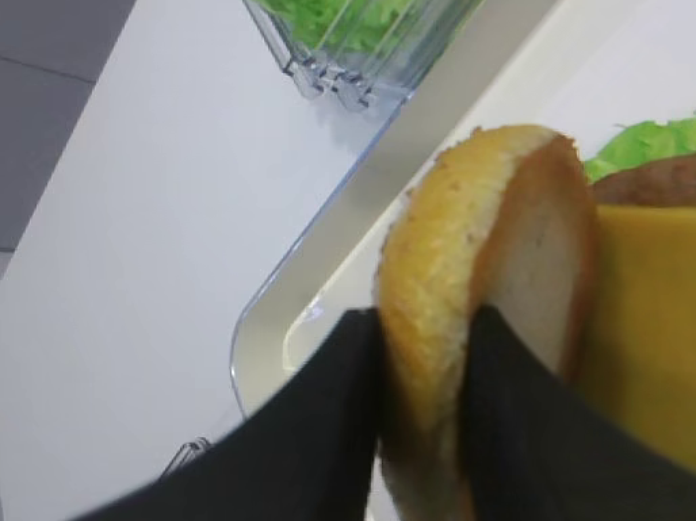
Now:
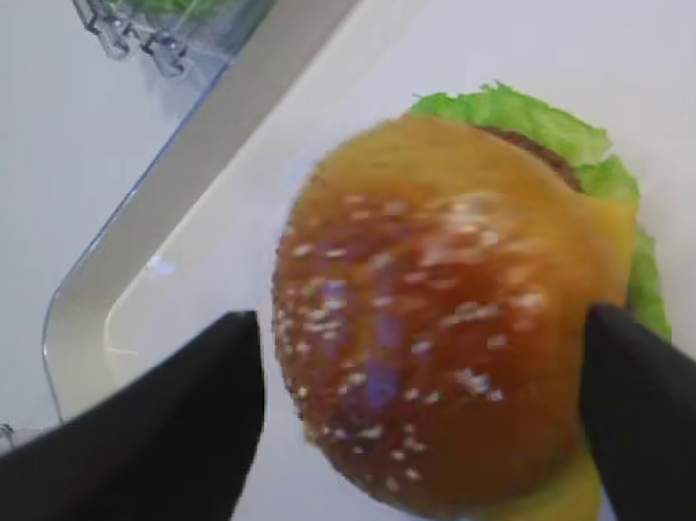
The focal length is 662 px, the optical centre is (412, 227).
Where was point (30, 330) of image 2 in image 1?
[207, 350]
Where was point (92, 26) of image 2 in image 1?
[287, 69]
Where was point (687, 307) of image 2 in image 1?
out of view
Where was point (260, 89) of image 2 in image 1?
[435, 120]
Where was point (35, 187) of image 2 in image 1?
[209, 216]
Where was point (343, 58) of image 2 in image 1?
[520, 85]
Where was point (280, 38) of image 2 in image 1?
[458, 69]
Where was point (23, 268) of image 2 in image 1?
[199, 292]
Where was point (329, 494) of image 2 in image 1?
out of view
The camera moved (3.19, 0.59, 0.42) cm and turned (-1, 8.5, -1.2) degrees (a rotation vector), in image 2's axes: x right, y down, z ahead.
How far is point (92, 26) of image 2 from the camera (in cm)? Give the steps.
Match in image 1: (287, 69)
Lens distortion: small
Corrected for the turn = (287, 69) rotated by (1, -8.5, 1.2) degrees = (184, 46)
Parallax in x = 184 - 92 = 92 px
Pixels from centre = 184 - 412 = -228 px
Depth = (focal length * move right - pixels from centre * move ahead) / parallax = (662 * 3.19 - (-228) * 0.42) / 92 = (2111.78 - (-95.76)) / 92 = 2207.54 / 92 = 24.0 cm
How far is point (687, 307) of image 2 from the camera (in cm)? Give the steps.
Match in image 1: out of view, so can't triangulate
Estimated depth ~ 18.1 cm
